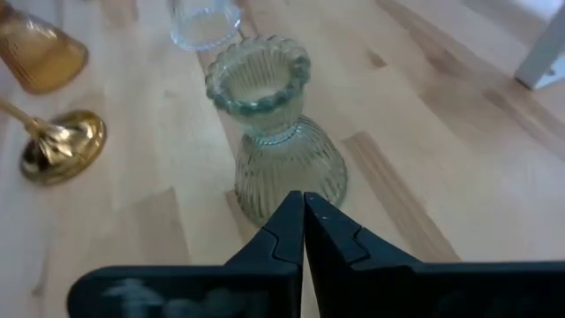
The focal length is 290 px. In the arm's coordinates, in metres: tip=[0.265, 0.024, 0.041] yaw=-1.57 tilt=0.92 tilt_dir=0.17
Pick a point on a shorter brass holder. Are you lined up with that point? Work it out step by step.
Shorter brass holder: pixel (65, 144)
Going straight down, the gripper lands at: (322, 244)
Error right in the picture ≈ -0.182 m
Error up in the picture ≈ 0.075 m
Picture right, in the arm's axes = (cos(yaw), sin(yaw)) = (cos(-1.57), sin(-1.57)) = (0.001, -1.000)
Picture up, in the arm's axes = (-sin(yaw), cos(yaw)) = (1.000, 0.001)
Move = error right * picture right + error up * picture up = -0.182 * (0.001, -1.000) + 0.075 * (1.000, 0.001) = (0.075, 0.182) m
Target = tip + move = (0.265, 0.024) + (0.075, 0.182) = (0.340, 0.206) m
Length of the move = sqrt(0.075^2 + 0.182^2) = 0.197 m
Lined up (within 0.02 m)? 0.197 >= 0.02, so no
